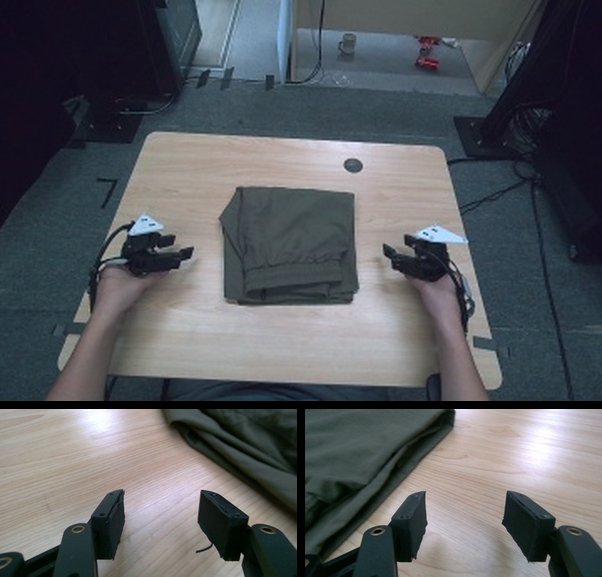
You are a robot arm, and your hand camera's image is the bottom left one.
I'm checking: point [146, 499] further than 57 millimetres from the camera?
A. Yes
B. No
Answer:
A. Yes
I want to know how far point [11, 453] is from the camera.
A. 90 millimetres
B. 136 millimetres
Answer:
B. 136 millimetres
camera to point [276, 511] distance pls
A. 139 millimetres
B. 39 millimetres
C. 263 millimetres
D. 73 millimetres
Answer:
A. 139 millimetres
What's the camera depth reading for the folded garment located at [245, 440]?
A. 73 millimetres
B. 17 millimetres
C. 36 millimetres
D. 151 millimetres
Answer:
D. 151 millimetres
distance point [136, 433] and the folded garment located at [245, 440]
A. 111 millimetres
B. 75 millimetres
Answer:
A. 111 millimetres
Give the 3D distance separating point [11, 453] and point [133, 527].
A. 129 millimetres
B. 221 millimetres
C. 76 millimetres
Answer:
A. 129 millimetres
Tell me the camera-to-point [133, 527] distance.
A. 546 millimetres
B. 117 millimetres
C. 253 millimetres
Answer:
B. 117 millimetres
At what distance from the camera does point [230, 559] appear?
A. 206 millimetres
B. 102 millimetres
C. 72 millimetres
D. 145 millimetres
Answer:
C. 72 millimetres
